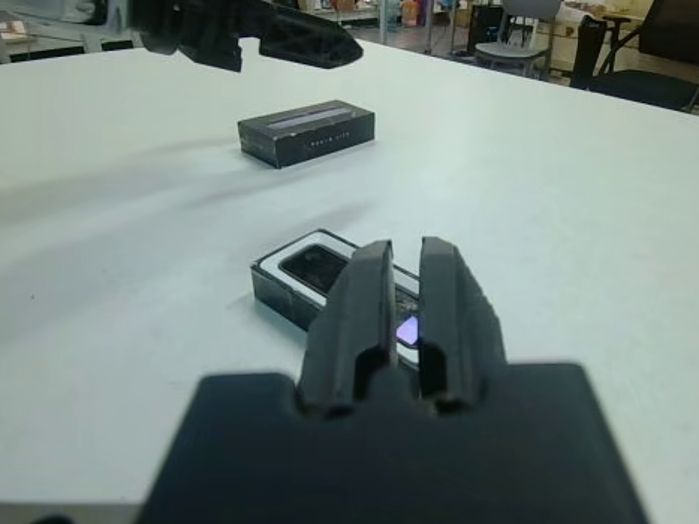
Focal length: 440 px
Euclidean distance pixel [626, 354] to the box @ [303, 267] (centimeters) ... 16
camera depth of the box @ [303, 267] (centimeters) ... 23
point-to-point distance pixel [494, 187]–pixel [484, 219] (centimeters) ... 6
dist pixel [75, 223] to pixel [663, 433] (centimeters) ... 34
